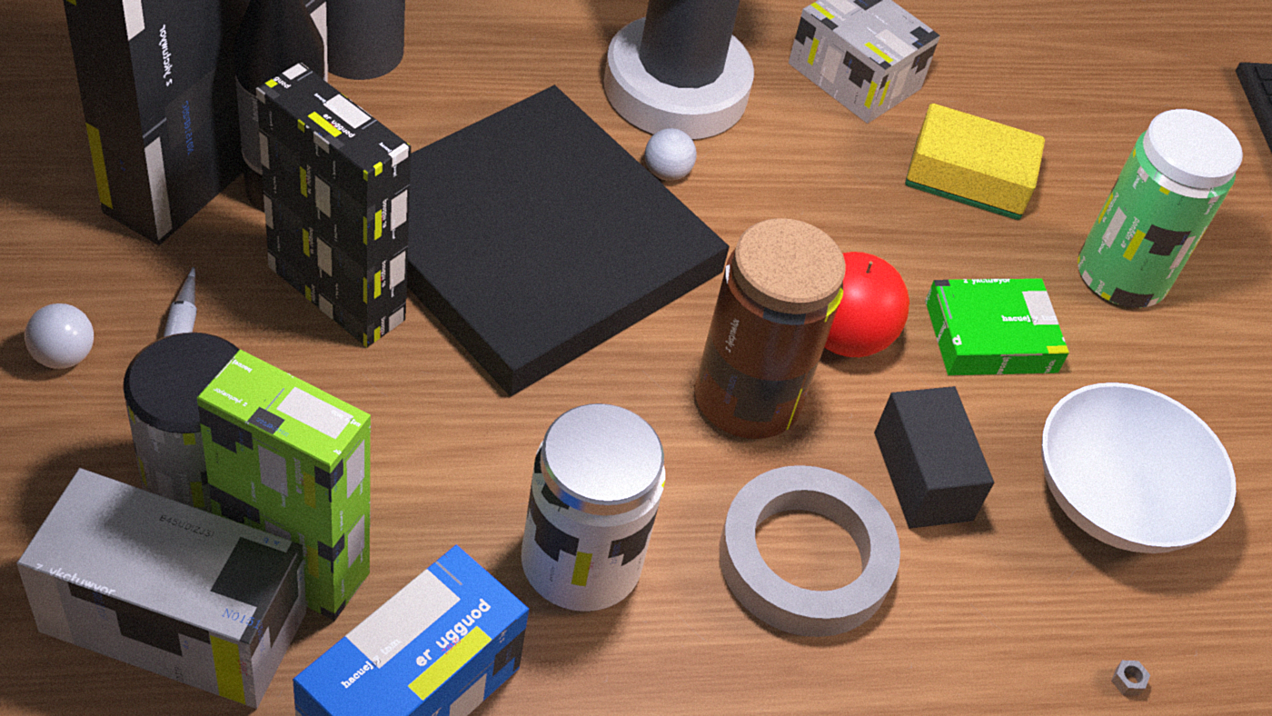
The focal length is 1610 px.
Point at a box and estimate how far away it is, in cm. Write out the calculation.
Position in the image: (165, 587)
Edge pixels: (32, 539), (295, 632)
Apparent span = sqrt((295 - 32)^2 + (632 - 539)^2) = 279 px
Actual span: about 15.8 cm
Distance from the camera = focal length * actual span / apparent span = 1610 * 15.8 / 279 = 91.2 cm
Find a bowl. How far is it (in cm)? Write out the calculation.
Position in the image: (1137, 468)
Edge pixels: (1046, 424), (1228, 515)
Apparent span = sqrt((1228 - 1046)^2 + (515 - 424)^2) = 203 px
Actual span: about 13.2 cm
Distance from the camera = focal length * actual span / apparent span = 1610 * 13.2 / 203 = 104.7 cm
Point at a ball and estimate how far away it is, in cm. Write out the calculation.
Position in the image: (670, 154)
Edge pixels: (670, 128), (670, 180)
Apparent span = 180 - 128 = 52 px
Actual span: about 3.9 cm
Distance from the camera = focal length * actual span / apparent span = 1610 * 3.9 / 52 = 120.8 cm
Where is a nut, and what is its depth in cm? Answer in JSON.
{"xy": [1133, 671], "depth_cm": 102.8}
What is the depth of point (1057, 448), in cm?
111.5
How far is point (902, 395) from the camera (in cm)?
108.6
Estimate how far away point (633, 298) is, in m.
1.131
